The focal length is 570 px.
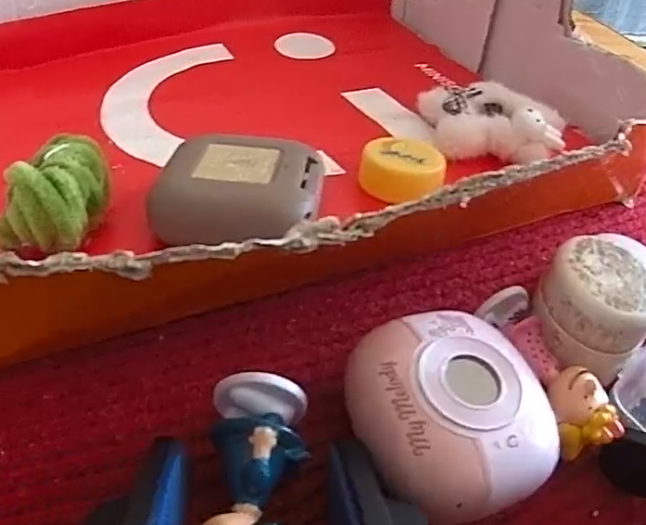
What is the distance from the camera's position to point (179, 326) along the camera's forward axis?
0.445 ft

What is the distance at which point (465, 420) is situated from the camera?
10.1 cm

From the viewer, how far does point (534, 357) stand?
0.425ft

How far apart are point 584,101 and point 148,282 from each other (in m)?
0.200

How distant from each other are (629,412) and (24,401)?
14.5 centimetres

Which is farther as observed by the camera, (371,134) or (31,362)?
(371,134)

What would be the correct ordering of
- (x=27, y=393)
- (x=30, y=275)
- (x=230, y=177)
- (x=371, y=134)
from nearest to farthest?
(x=30, y=275), (x=27, y=393), (x=230, y=177), (x=371, y=134)

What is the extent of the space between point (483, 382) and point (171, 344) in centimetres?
7.2

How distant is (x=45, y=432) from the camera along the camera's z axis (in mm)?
109

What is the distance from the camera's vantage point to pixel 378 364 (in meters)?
0.112

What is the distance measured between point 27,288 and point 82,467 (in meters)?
0.040

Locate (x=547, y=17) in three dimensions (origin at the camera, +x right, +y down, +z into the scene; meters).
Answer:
(0.102, -0.111, 0.226)

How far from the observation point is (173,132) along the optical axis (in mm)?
200

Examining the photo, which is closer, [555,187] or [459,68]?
[555,187]

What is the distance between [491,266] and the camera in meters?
0.167

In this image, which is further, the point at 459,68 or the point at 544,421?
the point at 459,68

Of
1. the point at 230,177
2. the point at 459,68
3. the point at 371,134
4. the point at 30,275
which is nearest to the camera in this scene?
the point at 30,275

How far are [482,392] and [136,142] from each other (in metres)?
0.145

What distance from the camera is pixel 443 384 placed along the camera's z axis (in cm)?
10.7

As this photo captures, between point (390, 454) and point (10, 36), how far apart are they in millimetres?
242

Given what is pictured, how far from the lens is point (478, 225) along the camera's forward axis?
165mm

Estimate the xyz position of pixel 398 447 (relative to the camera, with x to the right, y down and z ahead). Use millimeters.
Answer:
(14, 34, 100)

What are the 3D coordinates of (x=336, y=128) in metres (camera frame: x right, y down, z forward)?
(0.006, -0.051, 0.213)
